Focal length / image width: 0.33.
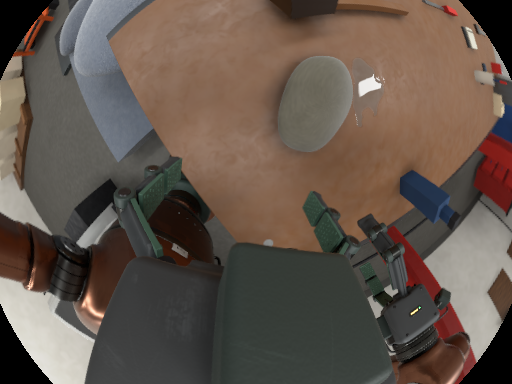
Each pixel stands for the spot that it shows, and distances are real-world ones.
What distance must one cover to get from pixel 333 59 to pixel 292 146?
20.0cm

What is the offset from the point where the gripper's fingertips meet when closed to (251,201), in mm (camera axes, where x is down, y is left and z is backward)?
(31, 1, -246)

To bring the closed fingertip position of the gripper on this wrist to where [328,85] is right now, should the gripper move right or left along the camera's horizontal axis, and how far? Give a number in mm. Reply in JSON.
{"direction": "right", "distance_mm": 140}

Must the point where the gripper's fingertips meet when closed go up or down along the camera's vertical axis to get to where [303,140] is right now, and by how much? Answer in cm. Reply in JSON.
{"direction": "up", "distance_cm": 9.4}

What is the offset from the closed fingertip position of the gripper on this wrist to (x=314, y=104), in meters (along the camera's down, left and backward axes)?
(-0.149, -0.115, -0.090)

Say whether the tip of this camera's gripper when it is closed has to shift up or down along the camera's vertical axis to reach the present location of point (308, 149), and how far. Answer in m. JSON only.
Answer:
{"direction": "up", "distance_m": 0.081}

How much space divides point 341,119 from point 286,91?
133mm

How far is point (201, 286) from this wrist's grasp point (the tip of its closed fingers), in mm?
136

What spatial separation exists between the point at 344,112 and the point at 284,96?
0.14 meters

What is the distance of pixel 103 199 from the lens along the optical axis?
1079 mm

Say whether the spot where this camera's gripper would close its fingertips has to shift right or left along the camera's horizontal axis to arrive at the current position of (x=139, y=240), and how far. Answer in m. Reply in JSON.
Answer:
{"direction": "left", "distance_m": 0.049}

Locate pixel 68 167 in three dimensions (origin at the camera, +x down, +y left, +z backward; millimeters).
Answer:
(-295, 2255, -1089)

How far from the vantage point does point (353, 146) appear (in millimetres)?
357

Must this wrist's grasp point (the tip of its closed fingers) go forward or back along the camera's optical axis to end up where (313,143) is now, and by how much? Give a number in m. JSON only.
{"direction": "forward", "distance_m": 0.147}

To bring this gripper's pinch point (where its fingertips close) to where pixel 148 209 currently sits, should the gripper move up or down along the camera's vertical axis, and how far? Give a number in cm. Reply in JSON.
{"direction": "down", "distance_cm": 2.0}

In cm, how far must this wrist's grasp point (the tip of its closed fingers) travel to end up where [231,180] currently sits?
22.1

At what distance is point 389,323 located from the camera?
113 millimetres

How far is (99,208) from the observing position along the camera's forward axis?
1.01 m

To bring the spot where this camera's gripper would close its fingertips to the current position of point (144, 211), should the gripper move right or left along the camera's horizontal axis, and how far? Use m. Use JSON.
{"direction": "left", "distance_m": 0.066}

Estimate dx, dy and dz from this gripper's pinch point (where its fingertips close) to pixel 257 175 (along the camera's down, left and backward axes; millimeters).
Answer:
(-30, -13, -212)
